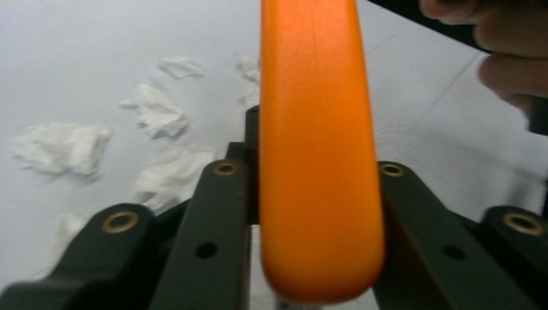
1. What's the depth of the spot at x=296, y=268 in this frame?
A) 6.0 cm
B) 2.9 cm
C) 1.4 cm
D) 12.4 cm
A
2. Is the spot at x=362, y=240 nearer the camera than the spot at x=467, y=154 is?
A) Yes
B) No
A
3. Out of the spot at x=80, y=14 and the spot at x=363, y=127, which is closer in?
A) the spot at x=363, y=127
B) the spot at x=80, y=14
A
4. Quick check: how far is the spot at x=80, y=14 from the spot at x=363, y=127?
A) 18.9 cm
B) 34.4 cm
B
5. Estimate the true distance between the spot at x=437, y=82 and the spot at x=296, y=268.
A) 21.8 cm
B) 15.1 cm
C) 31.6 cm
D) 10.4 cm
C
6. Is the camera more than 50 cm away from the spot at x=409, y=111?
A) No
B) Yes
A
